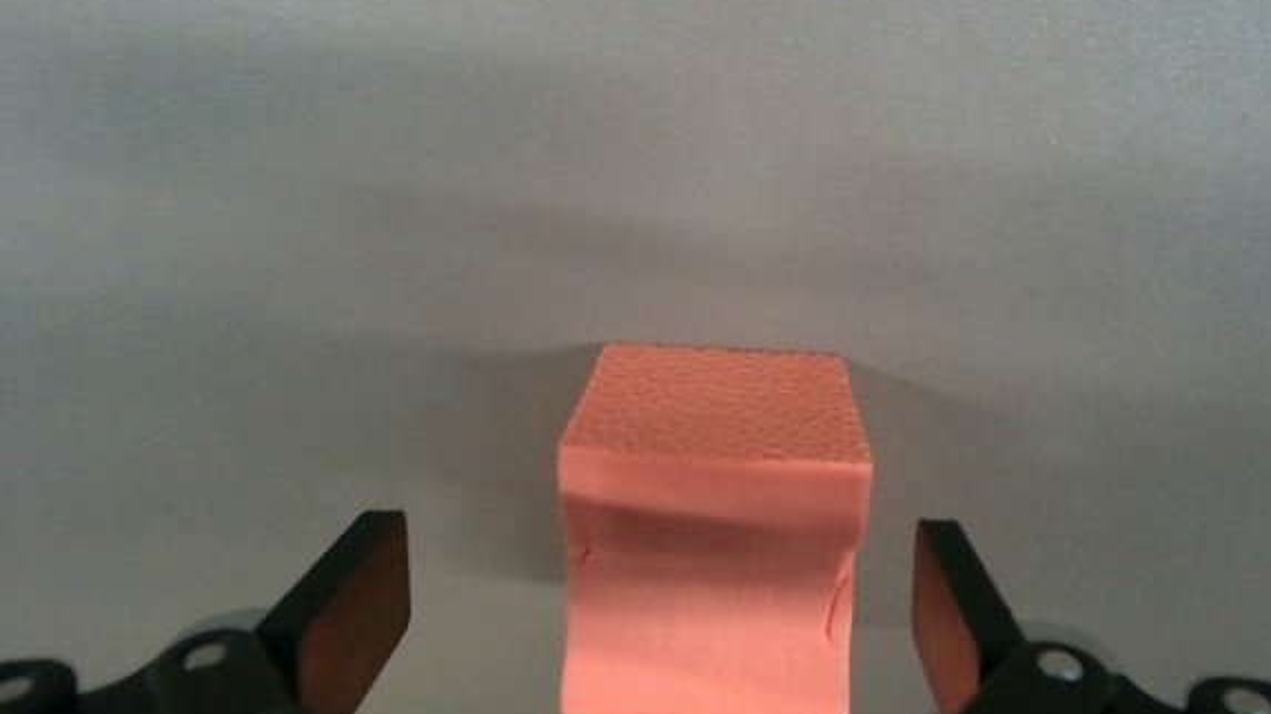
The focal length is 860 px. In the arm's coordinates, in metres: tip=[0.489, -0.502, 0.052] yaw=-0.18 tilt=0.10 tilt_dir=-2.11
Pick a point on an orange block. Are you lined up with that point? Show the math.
Orange block: pixel (710, 553)
Going straight down, the gripper lands at: (662, 567)
Offset right in the image ≈ 0.009 m
Offset up in the image ≈ 0.004 m
Image right, in the arm's axes = (cos(yaw), sin(yaw)) = (cos(-0.18), sin(-0.18)) = (0.984, -0.179)
Image up, in the arm's axes = (-sin(yaw), cos(yaw)) = (0.179, 0.984)
Move = offset right × image right + offset up × image up = 0.009 × (0.984, -0.179) + 0.004 × (0.179, 0.984) = (0.010, 0.002) m
New position = tip + move = (0.489, -0.502) + (0.010, 0.002) = (0.499, -0.500) m
Length of the move = √(0.010² + 0.002²) = 0.010 m
Lined up (within 0.02 m)? 0.010 < 0.02, so yes
